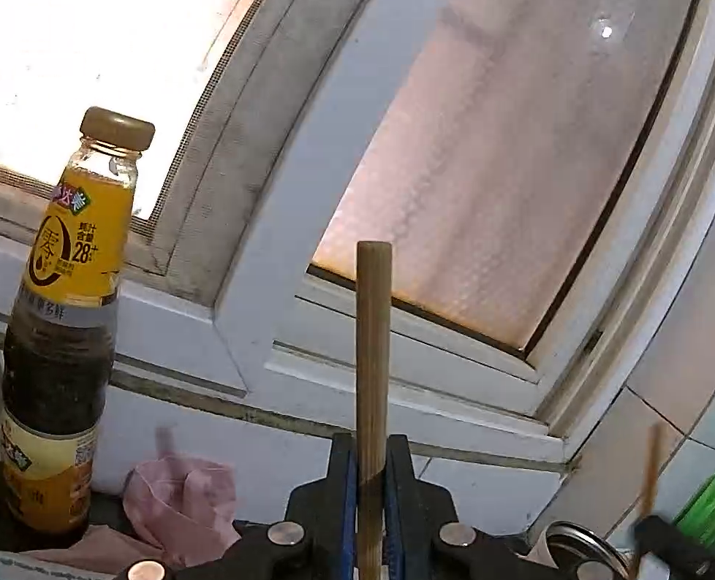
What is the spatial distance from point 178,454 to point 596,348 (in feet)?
1.351

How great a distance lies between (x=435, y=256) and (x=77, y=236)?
296 millimetres

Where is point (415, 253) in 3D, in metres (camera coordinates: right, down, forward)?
(0.050, -0.031, 0.384)

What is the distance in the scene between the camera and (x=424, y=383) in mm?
398

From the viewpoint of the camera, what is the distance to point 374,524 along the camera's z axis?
0.100 m

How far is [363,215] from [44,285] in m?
0.249

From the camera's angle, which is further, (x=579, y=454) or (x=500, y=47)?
(x=579, y=454)

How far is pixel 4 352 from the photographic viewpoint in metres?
0.162

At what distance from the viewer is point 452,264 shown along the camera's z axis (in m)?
0.398

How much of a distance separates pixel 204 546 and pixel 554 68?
0.470m

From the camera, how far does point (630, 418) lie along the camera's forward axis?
39.0cm

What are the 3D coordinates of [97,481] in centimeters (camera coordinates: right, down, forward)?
(-17.9, 12.6, 24.9)

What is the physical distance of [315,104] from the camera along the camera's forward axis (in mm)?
219

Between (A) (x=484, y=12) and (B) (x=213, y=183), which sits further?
(A) (x=484, y=12)

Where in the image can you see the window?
(512, 149)

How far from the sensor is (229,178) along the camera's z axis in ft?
0.781

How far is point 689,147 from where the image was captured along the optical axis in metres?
0.383

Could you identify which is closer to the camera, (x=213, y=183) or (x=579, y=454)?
(x=213, y=183)
